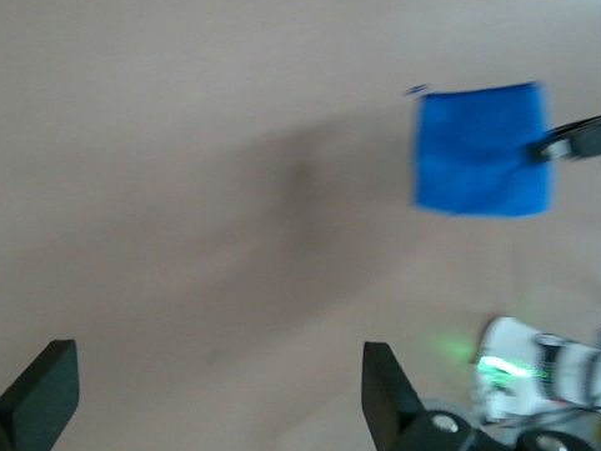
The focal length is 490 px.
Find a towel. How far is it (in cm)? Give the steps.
Location: (481, 151)
Edge pixels: (482, 90), (482, 215)
Span in the image = 215 - 90 = 125 px
True span: about 14.1 cm
Distance from the camera = focal length * true span / span in the image = 490 * 14.1 / 125 = 55.3 cm
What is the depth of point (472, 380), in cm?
103.8
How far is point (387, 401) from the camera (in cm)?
11.9
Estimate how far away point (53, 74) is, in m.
0.542
